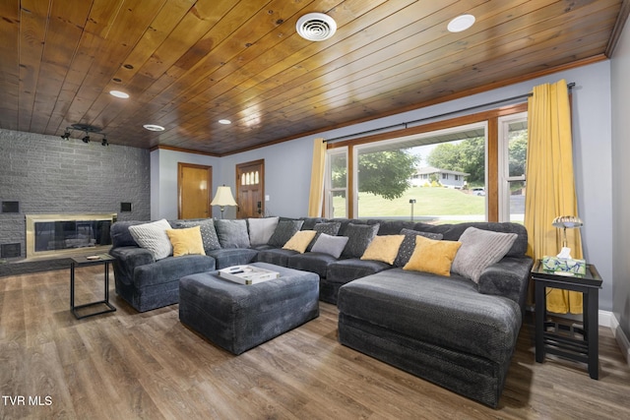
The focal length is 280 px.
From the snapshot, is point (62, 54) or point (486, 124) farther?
point (486, 124)

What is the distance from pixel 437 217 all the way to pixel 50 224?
6.58m

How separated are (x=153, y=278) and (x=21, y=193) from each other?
12.7 feet

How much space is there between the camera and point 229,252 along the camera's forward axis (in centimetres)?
389

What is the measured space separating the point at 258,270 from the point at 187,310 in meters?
0.70

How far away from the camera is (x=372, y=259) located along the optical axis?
3.17 meters

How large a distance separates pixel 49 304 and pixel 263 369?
2.92 m

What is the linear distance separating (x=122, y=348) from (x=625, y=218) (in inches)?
153

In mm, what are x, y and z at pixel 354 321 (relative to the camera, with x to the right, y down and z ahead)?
(300, 836, 2125)

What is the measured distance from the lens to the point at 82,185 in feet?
17.8

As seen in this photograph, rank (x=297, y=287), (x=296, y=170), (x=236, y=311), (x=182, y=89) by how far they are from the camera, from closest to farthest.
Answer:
(x=236, y=311)
(x=297, y=287)
(x=182, y=89)
(x=296, y=170)

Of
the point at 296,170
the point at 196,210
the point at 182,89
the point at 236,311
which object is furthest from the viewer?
the point at 196,210

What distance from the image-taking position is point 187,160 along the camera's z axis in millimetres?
6406

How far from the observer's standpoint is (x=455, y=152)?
12.4 ft

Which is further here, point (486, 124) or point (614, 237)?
point (486, 124)

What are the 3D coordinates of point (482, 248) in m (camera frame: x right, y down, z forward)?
(1.42, 0.32, 2.39)

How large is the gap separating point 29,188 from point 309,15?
582 centimetres

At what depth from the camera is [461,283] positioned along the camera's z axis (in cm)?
221

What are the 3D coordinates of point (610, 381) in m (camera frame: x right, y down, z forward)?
(1.82, 1.06, 1.74)

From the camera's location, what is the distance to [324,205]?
4871 mm

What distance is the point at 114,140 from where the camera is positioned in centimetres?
546

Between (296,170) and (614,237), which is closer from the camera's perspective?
(614,237)

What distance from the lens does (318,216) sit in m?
4.72
